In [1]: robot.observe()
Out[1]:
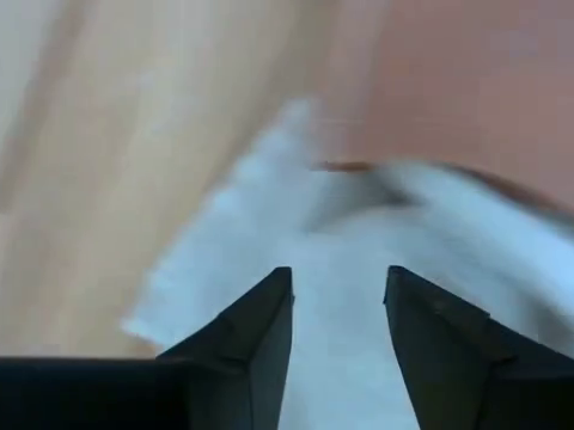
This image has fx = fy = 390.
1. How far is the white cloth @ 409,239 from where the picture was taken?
Close to 0.21m.
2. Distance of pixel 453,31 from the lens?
I'd estimate 0.20m.
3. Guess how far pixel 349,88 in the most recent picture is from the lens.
The camera is 0.21m from pixel 349,88 in the most recent picture.
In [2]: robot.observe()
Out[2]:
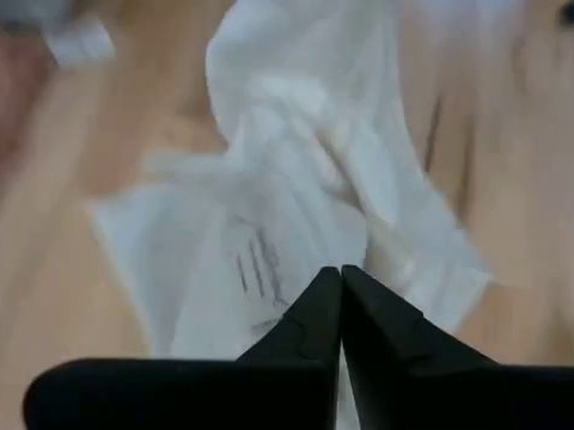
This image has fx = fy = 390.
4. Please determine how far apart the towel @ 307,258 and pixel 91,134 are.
~0.20m
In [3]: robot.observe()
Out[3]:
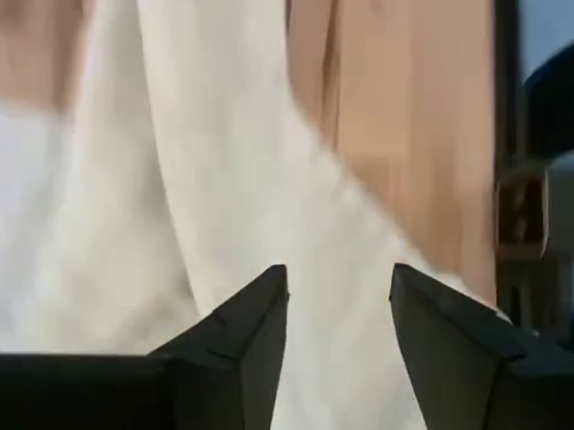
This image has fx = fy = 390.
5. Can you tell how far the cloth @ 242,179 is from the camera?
0.25m from the camera.
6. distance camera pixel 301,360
Estimated at 0.23m.
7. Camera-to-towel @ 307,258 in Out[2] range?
It's about 0.28m away.
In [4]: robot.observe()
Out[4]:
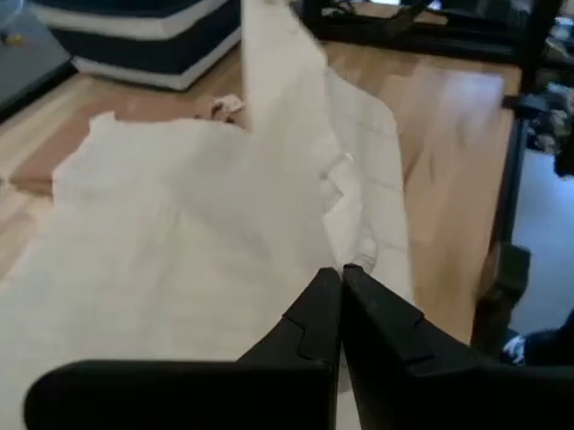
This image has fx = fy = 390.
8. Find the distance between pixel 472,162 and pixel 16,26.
About 3.42m, straight-line.
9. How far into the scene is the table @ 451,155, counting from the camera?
0.48m.
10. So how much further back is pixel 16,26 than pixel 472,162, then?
Pixel 16,26 sits 2.31m further back.
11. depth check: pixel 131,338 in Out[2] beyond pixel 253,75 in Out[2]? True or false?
false
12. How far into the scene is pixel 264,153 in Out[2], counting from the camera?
Estimated at 0.31m.
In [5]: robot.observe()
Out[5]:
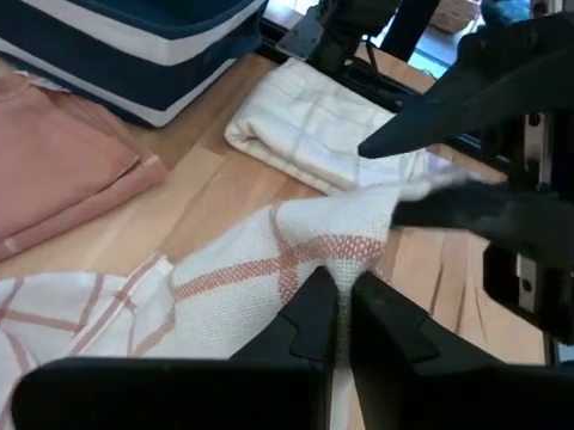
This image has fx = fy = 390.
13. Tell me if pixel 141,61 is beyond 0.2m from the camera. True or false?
true
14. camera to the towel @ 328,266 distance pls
Estimated at 0.10m.
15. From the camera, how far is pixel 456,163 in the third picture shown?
0.24m or so.
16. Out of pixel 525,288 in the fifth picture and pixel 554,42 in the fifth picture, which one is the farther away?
Looks like pixel 525,288 in the fifth picture.
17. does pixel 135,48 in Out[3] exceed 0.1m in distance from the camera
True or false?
true
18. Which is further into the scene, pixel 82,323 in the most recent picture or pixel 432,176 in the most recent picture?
It's pixel 432,176 in the most recent picture.
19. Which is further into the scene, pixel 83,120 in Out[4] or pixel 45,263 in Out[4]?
My answer is pixel 83,120 in Out[4].
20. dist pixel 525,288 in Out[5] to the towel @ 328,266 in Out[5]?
I'd say 0.14m.
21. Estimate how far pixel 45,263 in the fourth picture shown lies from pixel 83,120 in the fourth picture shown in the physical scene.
I'd say 0.25m.
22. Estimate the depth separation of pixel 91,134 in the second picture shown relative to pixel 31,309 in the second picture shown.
Around 0.05m deeper.
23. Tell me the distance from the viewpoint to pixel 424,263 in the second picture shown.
Close to 0.28m.
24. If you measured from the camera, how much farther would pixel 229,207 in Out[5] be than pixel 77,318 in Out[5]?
It's 0.11m deeper.
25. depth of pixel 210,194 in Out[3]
It's roughly 0.25m from the lens.
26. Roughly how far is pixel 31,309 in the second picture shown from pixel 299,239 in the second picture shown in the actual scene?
I get 0.19m.
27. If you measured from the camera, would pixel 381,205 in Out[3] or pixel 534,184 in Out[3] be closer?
Pixel 534,184 in Out[3] is closest.
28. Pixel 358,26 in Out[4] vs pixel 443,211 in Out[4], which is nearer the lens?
That's pixel 443,211 in Out[4].
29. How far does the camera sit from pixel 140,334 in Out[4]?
It's about 0.36m away.
